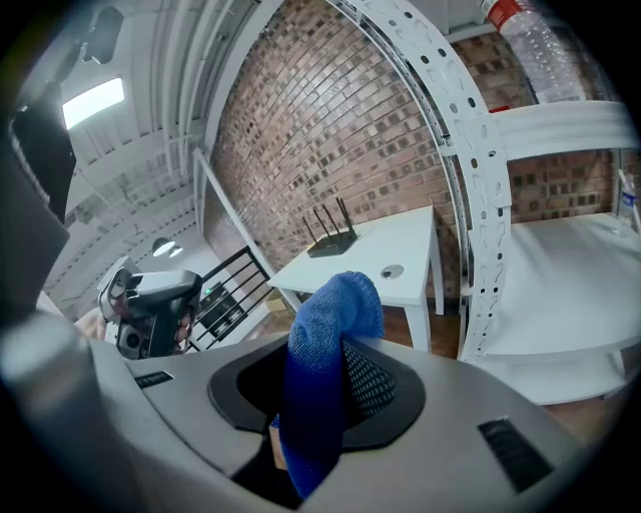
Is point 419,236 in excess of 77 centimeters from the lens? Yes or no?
No.
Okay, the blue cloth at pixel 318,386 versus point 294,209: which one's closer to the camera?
The blue cloth at pixel 318,386.
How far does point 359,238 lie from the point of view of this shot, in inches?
29.9 inches.
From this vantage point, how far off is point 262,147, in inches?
43.0 inches.
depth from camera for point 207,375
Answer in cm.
4.4 centimeters.
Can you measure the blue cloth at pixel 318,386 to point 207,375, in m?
0.062 meters.
